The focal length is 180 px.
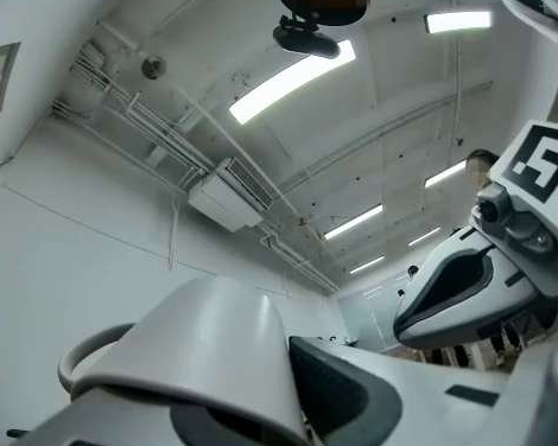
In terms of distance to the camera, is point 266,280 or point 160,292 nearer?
point 160,292

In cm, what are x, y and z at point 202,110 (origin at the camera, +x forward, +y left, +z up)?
(154.1, 71.4, 109.6)

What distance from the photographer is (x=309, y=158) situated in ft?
8.947

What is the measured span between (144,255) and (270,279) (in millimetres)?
2330

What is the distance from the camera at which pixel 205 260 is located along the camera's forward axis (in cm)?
213.5

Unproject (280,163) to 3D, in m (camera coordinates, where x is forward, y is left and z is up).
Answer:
(2.682, -0.028, 0.905)

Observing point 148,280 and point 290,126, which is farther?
point 290,126

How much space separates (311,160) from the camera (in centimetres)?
276.1

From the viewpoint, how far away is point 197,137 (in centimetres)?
210.9

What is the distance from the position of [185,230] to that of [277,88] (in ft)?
5.985

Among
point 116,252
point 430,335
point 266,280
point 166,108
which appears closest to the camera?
point 430,335

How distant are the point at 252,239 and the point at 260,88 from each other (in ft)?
8.720

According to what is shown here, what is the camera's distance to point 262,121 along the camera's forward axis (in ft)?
7.145

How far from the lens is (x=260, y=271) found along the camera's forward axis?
3184mm

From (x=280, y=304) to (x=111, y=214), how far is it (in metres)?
2.927

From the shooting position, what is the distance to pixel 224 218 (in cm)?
243.3

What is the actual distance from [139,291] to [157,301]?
0.186m

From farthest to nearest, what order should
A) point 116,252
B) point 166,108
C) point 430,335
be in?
point 166,108 → point 116,252 → point 430,335

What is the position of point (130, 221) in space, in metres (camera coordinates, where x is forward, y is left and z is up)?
(1.447, 1.439, 0.064)

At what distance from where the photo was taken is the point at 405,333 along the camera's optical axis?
113mm

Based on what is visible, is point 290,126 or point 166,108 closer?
point 166,108

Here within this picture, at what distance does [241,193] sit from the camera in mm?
2272

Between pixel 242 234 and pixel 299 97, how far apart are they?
93.47 inches
